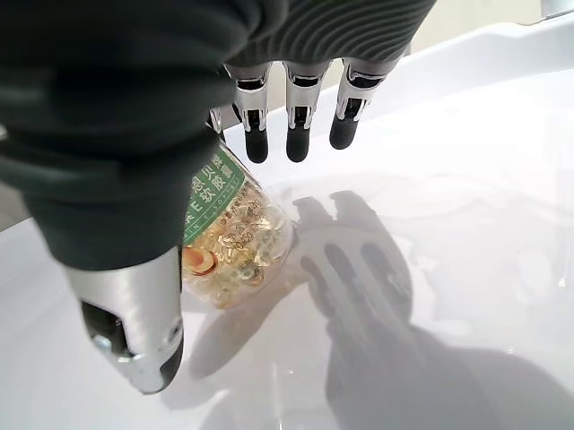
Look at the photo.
Q: What's the z-distance of point (198, 249) from the camera?
A: Roughly 109 millimetres.
Q: dist point (241, 263) to the bottle at (229, 236)?
A: Roughly 13 millimetres.
Q: Find the depth of point (241, 263).
A: Roughly 117 millimetres.
Q: Estimate how far from the lens the bottle at (229, 236) is.
A: Roughly 113 millimetres.
Q: Distance of point (128, 55) from the lens?
A: Roughly 43 millimetres.
Q: Guess how far point (34, 83) is from the lens.
A: Roughly 40 millimetres.
Q: Which is farther away in this picture, point (111, 327) or point (215, 204)?
A: Point (215, 204).
